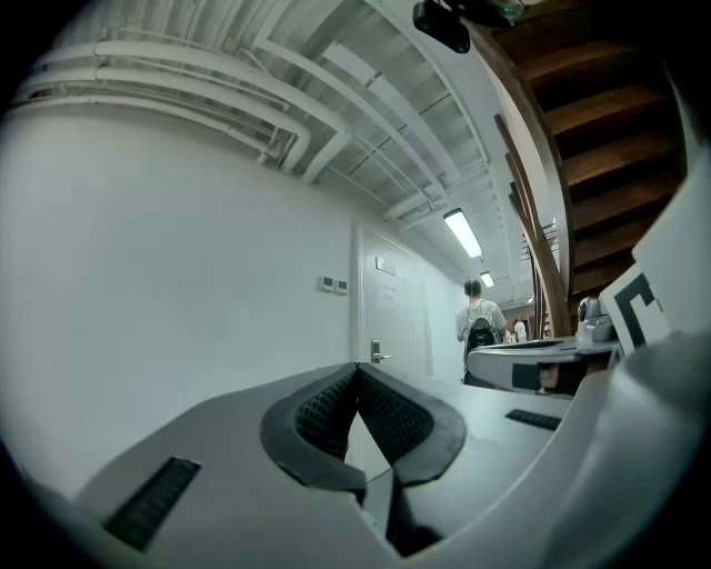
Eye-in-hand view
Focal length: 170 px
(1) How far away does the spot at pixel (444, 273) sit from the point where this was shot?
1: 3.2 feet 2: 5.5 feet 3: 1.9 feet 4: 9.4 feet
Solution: 4: 9.4 feet
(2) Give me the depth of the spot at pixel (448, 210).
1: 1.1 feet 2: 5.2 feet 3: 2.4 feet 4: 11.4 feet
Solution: 2: 5.2 feet
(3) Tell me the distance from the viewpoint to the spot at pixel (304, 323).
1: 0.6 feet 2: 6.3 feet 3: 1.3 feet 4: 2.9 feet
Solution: 4: 2.9 feet
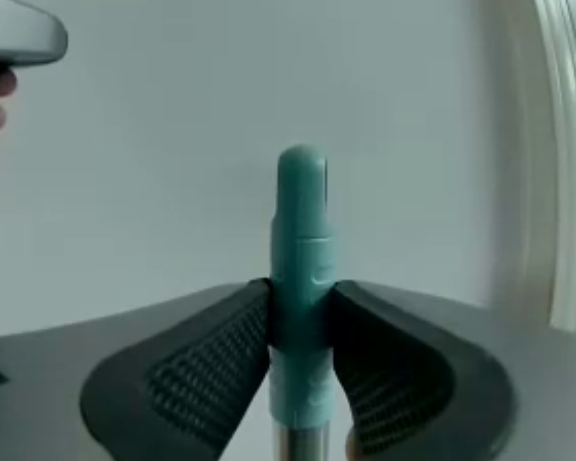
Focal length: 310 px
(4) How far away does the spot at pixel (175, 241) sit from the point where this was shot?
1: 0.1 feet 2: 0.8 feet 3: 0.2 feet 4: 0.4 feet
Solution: 2: 0.8 feet
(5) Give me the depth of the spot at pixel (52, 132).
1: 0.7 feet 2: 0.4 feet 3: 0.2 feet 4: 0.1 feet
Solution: 1: 0.7 feet
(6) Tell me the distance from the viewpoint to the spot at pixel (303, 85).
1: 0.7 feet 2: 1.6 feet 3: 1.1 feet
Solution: 1: 0.7 feet
